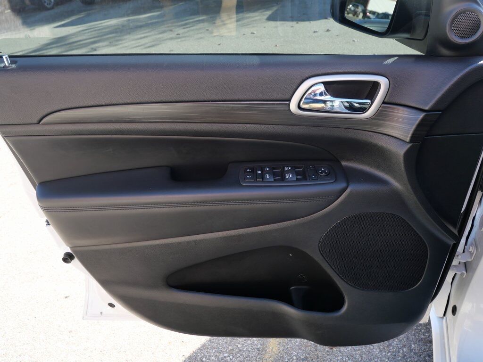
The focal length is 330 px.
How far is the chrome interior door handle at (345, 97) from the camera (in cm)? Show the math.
Edge pixels: (294, 93), (385, 98)
Real size ≈ 16.3 cm
Apparent size = √((385 − 294)² + (98 − 93)²) = 91 px
Distance = focal length × real size ÷ apparent size = 330 × 16.3 ÷ 91 = 59.1 cm
